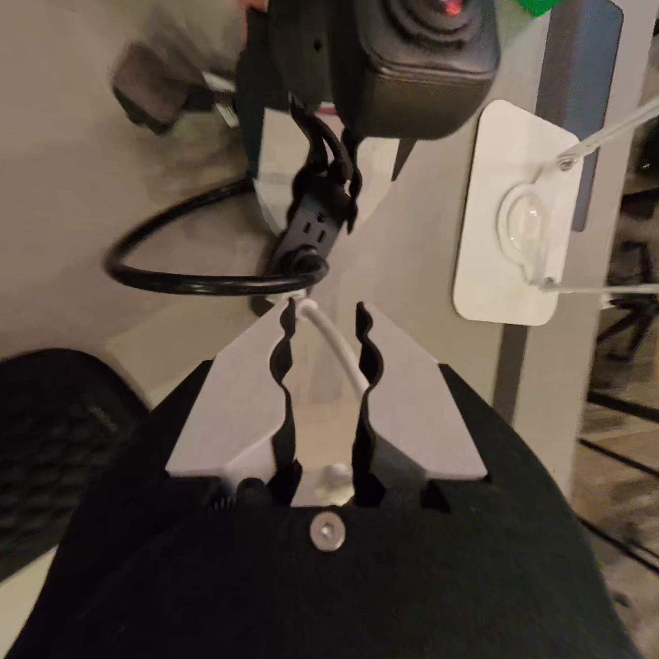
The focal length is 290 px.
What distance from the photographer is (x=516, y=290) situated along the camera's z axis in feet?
1.137

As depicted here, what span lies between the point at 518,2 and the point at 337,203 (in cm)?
30.2

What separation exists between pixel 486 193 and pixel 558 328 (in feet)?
0.694

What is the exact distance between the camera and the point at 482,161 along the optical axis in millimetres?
304

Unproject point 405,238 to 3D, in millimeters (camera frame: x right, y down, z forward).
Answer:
(75, -91, 289)

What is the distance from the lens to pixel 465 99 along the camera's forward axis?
0.077m

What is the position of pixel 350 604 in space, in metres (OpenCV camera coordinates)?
(0.003, 0.040, 0.042)

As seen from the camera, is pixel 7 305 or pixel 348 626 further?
pixel 7 305

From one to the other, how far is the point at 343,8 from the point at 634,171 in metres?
2.306

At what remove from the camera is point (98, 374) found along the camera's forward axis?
0.203 meters

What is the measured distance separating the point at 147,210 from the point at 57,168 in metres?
0.054

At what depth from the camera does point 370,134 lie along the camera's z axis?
0.084m

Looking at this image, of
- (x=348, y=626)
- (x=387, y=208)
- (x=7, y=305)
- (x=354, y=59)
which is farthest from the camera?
(x=387, y=208)

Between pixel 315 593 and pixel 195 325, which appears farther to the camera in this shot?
pixel 195 325

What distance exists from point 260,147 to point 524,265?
0.319 metres

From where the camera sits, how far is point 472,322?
0.334 m

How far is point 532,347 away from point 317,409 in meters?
0.294

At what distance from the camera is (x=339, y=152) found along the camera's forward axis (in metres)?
0.229

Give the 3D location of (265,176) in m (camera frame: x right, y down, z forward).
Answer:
(-0.040, -0.094, 0.179)

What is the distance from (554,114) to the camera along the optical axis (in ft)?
1.098

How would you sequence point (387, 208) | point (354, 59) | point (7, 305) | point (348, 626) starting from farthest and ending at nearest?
point (387, 208) → point (7, 305) → point (354, 59) → point (348, 626)

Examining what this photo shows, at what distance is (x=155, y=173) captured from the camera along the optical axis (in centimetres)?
20.8

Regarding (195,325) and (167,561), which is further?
(195,325)
